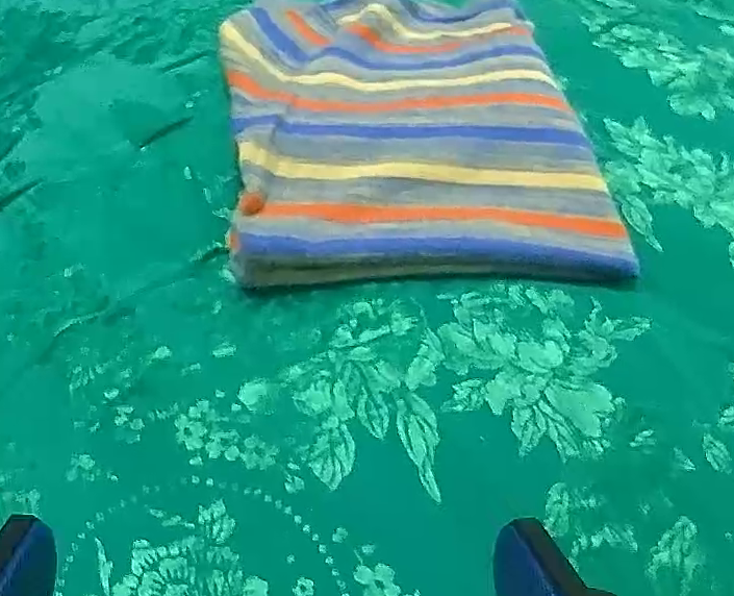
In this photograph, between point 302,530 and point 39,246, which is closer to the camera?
point 302,530

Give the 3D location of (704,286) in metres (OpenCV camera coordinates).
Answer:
(0.166, -0.009, 0.285)

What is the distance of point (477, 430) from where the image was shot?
0.23 metres

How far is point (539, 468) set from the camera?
219 millimetres

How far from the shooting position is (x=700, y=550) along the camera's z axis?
0.647 ft

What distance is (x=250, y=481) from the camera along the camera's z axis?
0.21 m

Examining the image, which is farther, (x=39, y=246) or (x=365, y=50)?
(x=365, y=50)

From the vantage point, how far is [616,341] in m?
0.26

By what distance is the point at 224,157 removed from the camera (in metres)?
0.32

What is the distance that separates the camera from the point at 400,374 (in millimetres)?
242

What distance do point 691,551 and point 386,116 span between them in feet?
0.79

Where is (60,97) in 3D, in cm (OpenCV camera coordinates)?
(-19.1, -13.3, 36.6)

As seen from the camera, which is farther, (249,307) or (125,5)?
(125,5)

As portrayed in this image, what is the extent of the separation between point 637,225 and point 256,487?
230 millimetres

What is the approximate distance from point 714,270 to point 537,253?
0.342 feet

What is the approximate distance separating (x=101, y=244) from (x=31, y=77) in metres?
0.20

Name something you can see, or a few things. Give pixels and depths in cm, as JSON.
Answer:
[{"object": "striped sweater", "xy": [421, 146], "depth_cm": 30.4}, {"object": "green floral bedspread", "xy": [72, 203], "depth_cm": 29.7}]

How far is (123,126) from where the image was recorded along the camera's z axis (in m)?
0.34
